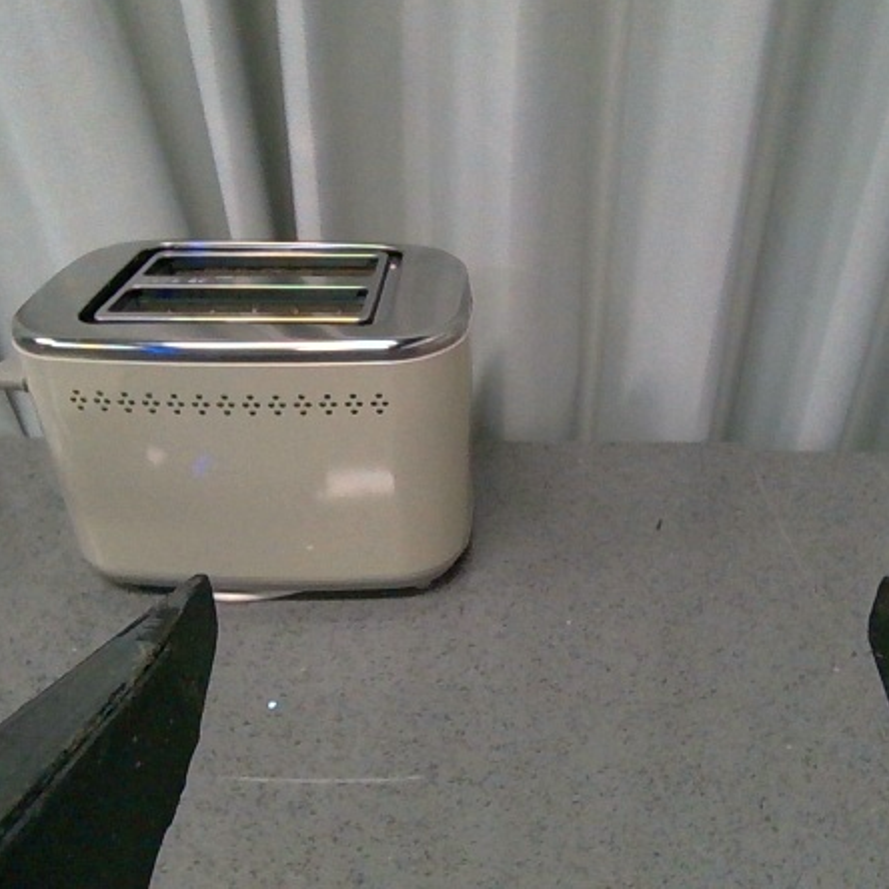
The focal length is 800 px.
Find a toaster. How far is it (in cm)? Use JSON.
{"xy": [269, 437], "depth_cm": 42.9}
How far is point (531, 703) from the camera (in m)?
0.434
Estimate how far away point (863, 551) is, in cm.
54.1
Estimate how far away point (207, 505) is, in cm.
45.6
